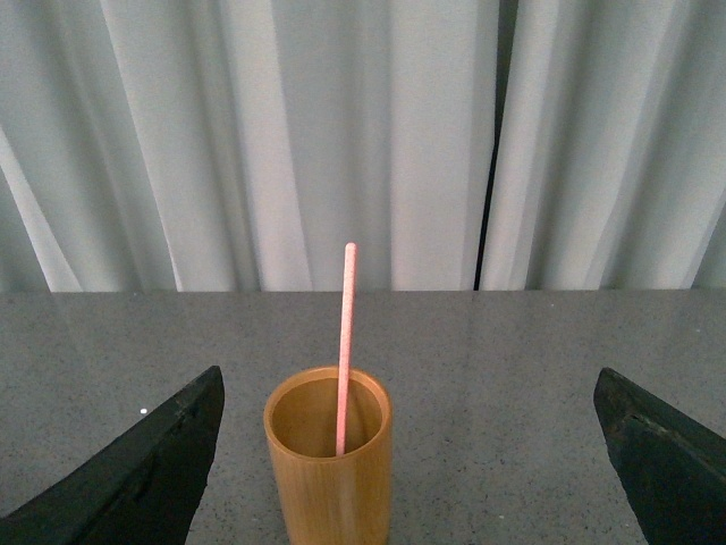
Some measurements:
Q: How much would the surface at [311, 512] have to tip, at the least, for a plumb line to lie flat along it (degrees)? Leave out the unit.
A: 2
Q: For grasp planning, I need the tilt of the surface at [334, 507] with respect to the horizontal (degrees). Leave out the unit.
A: 87
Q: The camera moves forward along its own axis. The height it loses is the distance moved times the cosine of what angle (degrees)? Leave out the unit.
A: 61
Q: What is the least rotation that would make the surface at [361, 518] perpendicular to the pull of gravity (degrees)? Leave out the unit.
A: 87
